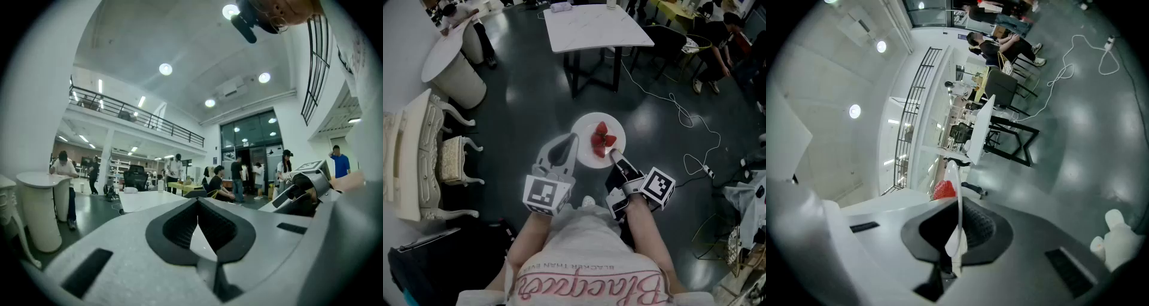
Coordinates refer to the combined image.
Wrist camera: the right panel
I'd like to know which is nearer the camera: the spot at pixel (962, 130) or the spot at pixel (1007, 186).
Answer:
The spot at pixel (1007, 186)
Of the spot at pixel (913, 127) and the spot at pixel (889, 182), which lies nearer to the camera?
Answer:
The spot at pixel (913, 127)
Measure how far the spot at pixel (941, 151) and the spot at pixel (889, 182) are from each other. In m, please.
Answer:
6.19 m
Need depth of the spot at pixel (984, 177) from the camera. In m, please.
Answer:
2.32 m
